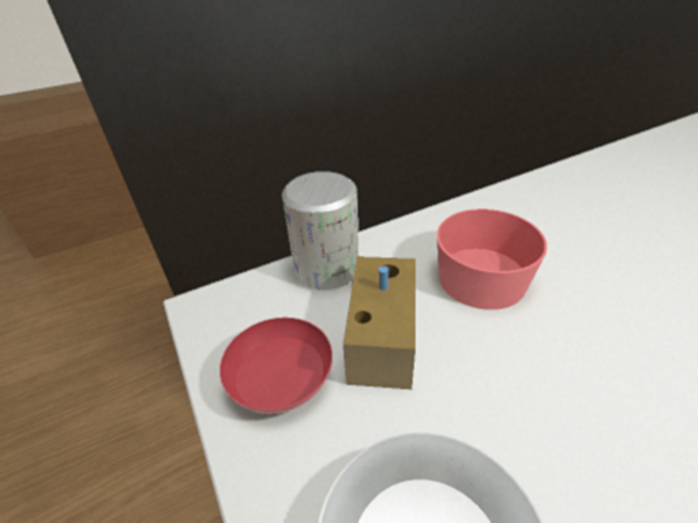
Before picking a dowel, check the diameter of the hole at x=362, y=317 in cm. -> 1.5
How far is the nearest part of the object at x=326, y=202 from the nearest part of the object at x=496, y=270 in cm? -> 8.2
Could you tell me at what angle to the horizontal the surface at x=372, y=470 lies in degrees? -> 56
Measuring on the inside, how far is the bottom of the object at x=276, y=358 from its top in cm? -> 1.9
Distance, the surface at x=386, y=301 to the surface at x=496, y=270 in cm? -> 16.6
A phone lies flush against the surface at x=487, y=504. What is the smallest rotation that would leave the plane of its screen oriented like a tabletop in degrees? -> 48
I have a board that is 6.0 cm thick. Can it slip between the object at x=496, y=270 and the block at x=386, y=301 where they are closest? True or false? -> False.
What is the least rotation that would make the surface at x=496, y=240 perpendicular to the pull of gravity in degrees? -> 83
